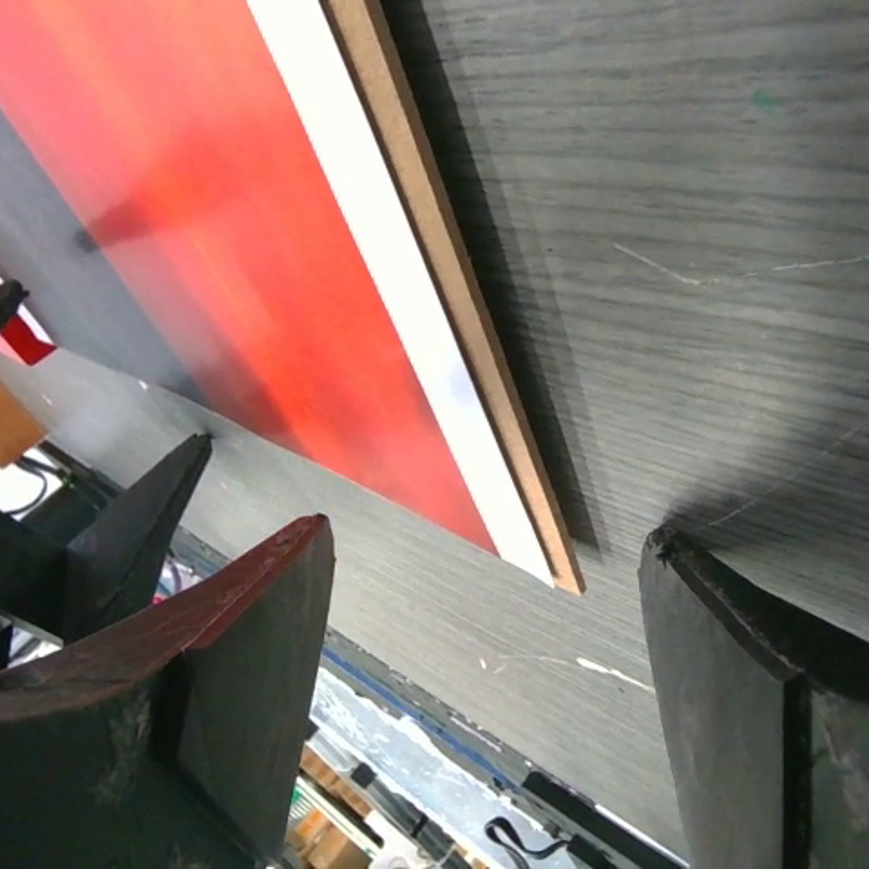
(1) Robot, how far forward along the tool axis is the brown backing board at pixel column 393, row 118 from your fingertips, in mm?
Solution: 17
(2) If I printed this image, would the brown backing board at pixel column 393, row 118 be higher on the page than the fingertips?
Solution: yes
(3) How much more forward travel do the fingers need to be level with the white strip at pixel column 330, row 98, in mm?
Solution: 23
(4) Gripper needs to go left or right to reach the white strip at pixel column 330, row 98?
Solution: left
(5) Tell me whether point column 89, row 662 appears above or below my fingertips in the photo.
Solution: below
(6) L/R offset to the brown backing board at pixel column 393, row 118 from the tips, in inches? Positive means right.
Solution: -0.4
